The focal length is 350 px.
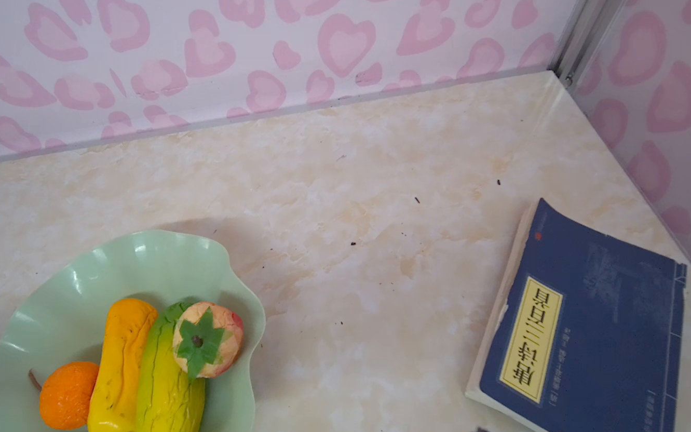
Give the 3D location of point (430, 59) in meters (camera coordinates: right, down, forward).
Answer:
(0.110, -0.194, 0.514)

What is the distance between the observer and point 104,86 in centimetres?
45.3

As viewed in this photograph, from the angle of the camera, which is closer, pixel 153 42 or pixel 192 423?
pixel 192 423

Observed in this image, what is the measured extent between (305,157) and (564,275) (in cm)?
28.8

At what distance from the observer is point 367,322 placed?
0.317 m

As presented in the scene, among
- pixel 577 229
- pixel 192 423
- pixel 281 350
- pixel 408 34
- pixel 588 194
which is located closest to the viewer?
pixel 192 423

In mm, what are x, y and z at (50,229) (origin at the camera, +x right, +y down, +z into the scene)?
(-363, 15, 386)

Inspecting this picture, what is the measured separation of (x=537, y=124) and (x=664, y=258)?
18.6 cm

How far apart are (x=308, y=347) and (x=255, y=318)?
0.065m

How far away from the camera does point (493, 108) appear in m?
0.476

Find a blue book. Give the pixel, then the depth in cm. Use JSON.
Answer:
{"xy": [588, 343], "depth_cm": 29.0}

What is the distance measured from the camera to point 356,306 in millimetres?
326

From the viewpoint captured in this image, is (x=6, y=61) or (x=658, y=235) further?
(x=6, y=61)

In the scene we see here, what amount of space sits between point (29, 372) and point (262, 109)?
40.3 cm

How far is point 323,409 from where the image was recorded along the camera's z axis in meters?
0.274

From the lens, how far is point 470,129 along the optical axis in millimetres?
456

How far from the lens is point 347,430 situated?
0.265 meters

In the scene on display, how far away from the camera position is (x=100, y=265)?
29.3 cm
